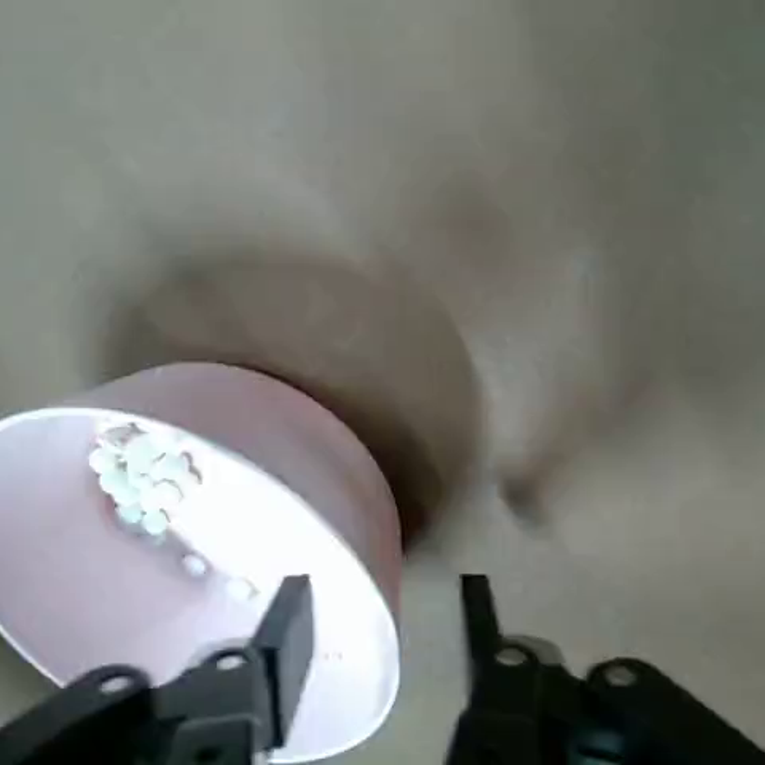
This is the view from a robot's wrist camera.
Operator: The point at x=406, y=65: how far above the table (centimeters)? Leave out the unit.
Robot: 0.0
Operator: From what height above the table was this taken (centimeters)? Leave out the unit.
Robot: 13.3
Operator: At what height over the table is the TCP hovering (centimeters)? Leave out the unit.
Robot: 2.8
